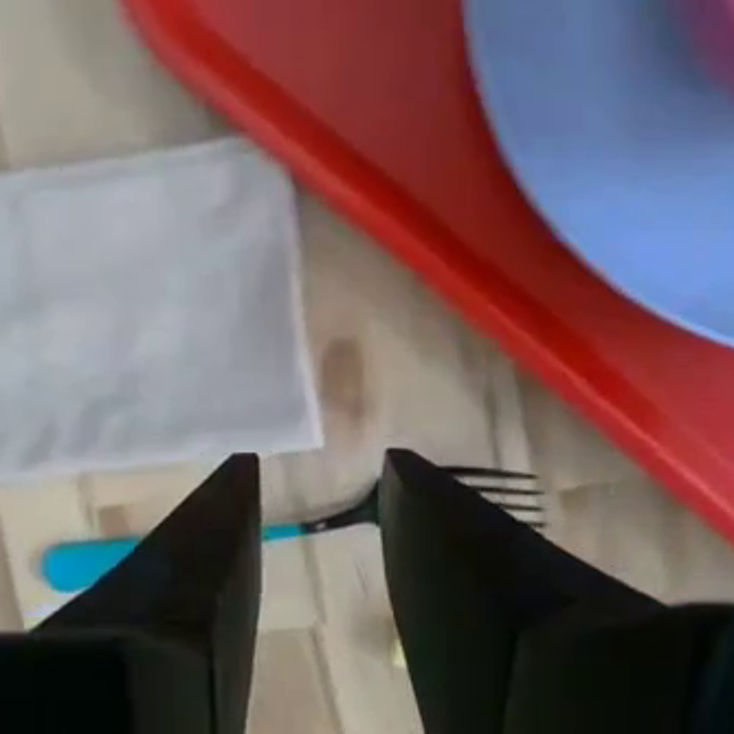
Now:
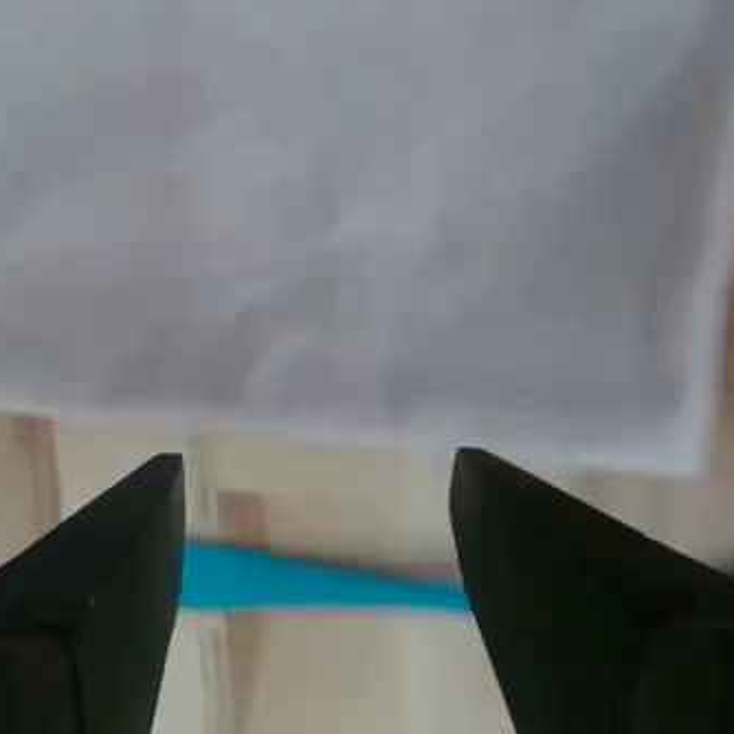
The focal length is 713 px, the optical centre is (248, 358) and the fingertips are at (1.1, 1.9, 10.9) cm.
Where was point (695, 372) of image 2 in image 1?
[308, 396]
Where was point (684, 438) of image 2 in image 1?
[312, 429]
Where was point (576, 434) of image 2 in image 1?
[262, 435]
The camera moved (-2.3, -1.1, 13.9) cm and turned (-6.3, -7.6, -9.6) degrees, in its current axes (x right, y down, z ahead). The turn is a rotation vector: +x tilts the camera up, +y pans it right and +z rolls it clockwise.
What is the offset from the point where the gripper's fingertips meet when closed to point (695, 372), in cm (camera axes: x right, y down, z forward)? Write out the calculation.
In image 1: (308, 396)
Lens distortion: small
Without the rotation = (308, 396) rotated by (6.3, 7.6, 9.6) degrees = (404, 335)
Shift in x = 404 - 695 = -291 px
Pixels from centre = 404 - 248 = 156 px
Depth = (focal length · move right - pixels from centre · move ahead) / shift = (713 · (-2.3) - 156 · 13.9) / (-291) = (-1639.9 - 2168.4) / (-291) = -3808.3 / (-291) = 13.1 cm
Right of the camera = (x - centre x) · depth / focal length = (695 - 248) · 13.1 / 713 = 8.2 cm
Down from the camera = (y - centre y) · depth / focal length = (372 - 358) · 13.1 / 713 = 0.3 cm
From the fingertips = (right, down, depth) - fingertips = (8.2, 0.3, 13.1) - (1.1, 1.9, 10.9) = (7.1, -1.6, 2.2) cm
Between the fingers? no
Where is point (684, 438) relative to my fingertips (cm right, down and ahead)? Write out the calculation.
In image 1: (312, 429)
Lens distortion: small
Without the rotation = (312, 429) rotated by (6.3, 7.6, 9.6) degrees = (402, 369)
Shift in x = 402 - 684 = -282 px
Pixels from centre = 402 - 248 = 154 px
Depth = (focal length · move right - pixels from centre · move ahead) / shift = (713 · (-2.3) - 154 · 13.9) / (-282) = (-1639.9 - 2140.6) / (-282) = -3780.5 / (-282) = 13.4 cm
Right of the camera = (x - centre x) · depth / focal length = (684 - 248) · 13.4 / 713 = 8.2 cm
Down from the camera = (y - centre y) · depth / focal length = (438 - 358) · 13.4 / 713 = 1.5 cm
From the fingertips = (right, down, depth) - fingertips = (8.2, 1.5, 13.4) - (1.1, 1.9, 10.9) = (7.1, -0.4, 2.5) cm
Between the fingers? no
